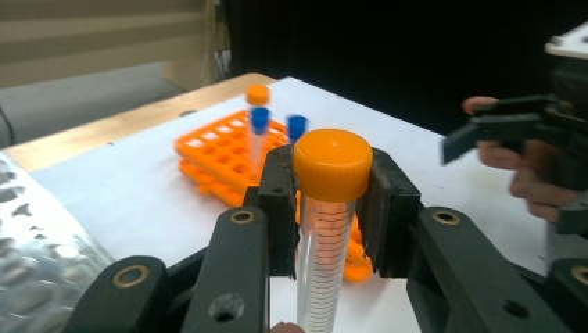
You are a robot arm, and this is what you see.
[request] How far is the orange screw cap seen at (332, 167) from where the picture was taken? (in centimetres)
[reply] Approx. 8.6 centimetres
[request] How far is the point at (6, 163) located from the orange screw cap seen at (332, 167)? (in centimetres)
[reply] Approx. 27.8 centimetres
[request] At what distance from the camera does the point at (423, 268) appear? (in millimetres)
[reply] Approx. 73 millimetres
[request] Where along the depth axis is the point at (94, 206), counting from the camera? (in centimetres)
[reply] Approx. 30.5 centimetres
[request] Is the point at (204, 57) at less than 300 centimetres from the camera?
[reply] Yes
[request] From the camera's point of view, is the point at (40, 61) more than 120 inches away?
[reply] No
